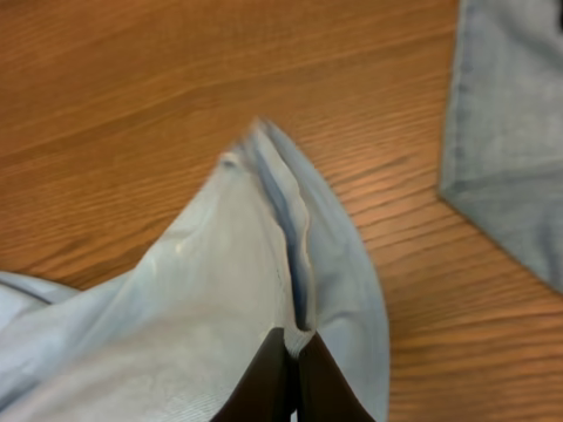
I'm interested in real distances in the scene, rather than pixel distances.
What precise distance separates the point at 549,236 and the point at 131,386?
11.56 inches

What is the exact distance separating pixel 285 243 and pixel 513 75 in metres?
0.199

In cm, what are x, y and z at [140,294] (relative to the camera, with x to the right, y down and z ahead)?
(-10.3, 6.1, 28.0)

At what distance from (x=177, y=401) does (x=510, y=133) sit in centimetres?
29.4

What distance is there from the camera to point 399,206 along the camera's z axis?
269 millimetres

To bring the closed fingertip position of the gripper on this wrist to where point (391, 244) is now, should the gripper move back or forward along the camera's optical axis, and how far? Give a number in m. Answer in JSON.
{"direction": "forward", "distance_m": 0.171}

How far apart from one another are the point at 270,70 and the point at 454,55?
14.1cm

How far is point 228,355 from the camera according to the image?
0.260 m

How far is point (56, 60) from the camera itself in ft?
1.157

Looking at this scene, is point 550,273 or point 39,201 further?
point 39,201

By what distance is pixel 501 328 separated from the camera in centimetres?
24.3

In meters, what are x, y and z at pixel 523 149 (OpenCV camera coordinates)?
(0.165, -0.042, 0.253)

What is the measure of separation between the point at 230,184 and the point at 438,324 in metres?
0.177

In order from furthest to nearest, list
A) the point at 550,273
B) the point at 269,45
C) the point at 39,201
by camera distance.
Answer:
the point at 39,201 > the point at 269,45 > the point at 550,273

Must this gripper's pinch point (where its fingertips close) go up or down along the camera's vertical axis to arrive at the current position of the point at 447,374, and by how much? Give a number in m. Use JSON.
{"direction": "down", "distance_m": 0.073}

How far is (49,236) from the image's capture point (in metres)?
0.323

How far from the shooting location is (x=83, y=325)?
0.283m

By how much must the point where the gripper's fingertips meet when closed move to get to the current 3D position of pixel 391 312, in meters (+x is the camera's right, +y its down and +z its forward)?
(0.073, 0.035, 0.164)

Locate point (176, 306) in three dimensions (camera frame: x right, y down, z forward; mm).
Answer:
(-75, 69, 275)

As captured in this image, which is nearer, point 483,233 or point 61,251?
point 483,233

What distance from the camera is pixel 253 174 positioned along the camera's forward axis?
0.289 metres

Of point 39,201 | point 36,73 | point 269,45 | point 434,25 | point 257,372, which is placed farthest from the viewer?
point 36,73

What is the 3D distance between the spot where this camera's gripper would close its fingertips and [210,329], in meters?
0.184

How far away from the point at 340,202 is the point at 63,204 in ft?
0.763

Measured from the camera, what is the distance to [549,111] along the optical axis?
250 millimetres

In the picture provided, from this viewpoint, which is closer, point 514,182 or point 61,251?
point 514,182

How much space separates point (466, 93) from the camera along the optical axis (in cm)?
26.8
